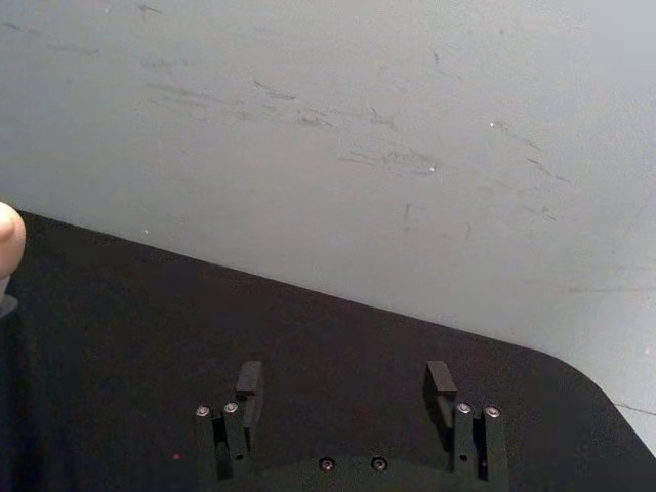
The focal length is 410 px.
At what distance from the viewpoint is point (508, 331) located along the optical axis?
42.9 cm

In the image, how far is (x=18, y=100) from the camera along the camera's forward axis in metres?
0.38

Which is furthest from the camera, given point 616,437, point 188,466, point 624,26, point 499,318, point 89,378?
point 499,318

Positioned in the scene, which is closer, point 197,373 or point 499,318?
point 197,373

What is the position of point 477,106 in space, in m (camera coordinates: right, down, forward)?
(0.130, -0.121, 0.345)

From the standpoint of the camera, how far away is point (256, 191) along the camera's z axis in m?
0.39

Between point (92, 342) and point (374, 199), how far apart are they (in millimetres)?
260

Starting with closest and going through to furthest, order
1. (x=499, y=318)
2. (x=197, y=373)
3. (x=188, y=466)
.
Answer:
(x=188, y=466) → (x=197, y=373) → (x=499, y=318)

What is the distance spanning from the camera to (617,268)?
0.39 meters

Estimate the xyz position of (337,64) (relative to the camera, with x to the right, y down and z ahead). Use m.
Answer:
(0.010, -0.155, 0.342)

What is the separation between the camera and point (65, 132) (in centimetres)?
38.5

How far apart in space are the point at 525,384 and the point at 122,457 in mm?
332

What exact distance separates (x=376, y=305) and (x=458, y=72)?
0.776ft

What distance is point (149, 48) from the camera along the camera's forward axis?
35.0cm

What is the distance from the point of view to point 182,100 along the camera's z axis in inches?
14.35

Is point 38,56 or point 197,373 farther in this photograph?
point 38,56

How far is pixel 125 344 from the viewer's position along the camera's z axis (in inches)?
11.33

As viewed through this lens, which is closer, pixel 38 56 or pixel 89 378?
pixel 89 378

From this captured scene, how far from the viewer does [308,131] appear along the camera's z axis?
366 mm

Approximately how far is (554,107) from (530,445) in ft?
0.91

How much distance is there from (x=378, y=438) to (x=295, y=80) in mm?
294

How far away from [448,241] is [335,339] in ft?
0.48

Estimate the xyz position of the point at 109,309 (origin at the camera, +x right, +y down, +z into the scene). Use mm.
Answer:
(-170, 49, 314)
